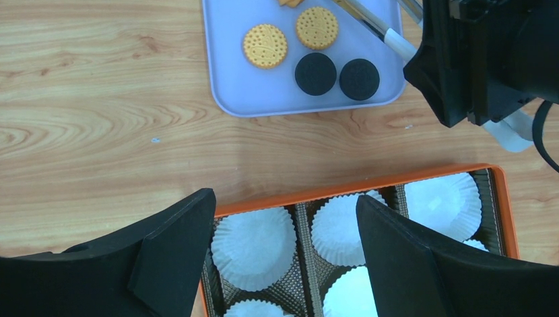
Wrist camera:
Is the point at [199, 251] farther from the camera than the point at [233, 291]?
No
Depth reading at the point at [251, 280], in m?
Approximately 0.307 metres
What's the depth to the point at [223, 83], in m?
Approximately 0.325 metres
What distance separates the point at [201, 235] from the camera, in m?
Approximately 0.129 metres
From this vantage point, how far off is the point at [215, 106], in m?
Approximately 0.325 metres
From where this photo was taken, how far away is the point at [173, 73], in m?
Approximately 0.323 metres
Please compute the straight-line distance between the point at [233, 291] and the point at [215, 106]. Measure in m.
Approximately 0.199 metres
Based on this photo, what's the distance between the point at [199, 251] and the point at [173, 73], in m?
Approximately 0.252 metres
